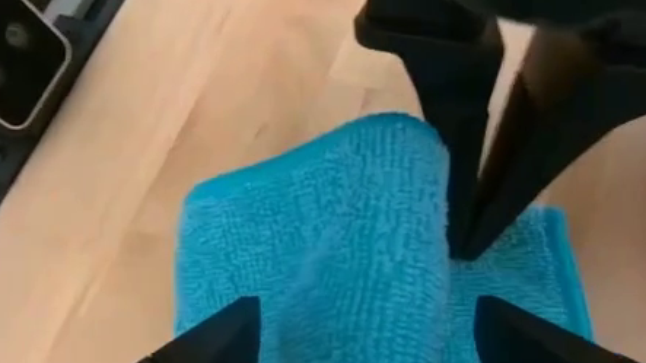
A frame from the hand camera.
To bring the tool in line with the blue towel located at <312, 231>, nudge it left.
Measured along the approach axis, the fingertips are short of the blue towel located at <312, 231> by 9 mm.
